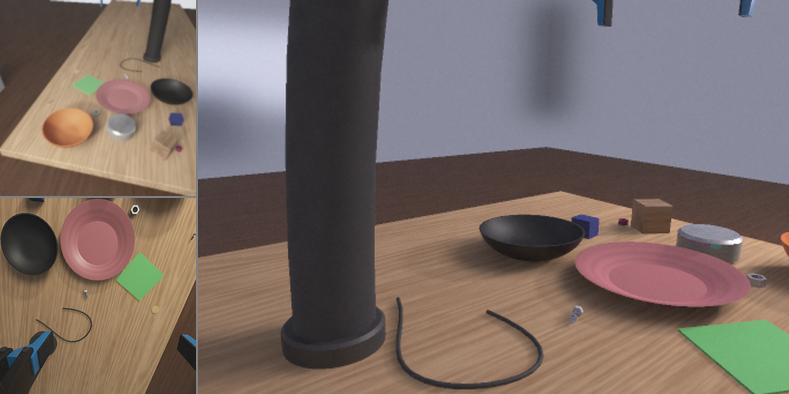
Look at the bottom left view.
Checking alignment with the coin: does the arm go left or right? right
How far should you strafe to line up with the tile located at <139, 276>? right 102 mm
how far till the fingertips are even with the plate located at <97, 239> 285 mm
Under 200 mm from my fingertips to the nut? no
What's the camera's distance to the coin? 399 mm
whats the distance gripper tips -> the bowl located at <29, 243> 375 mm
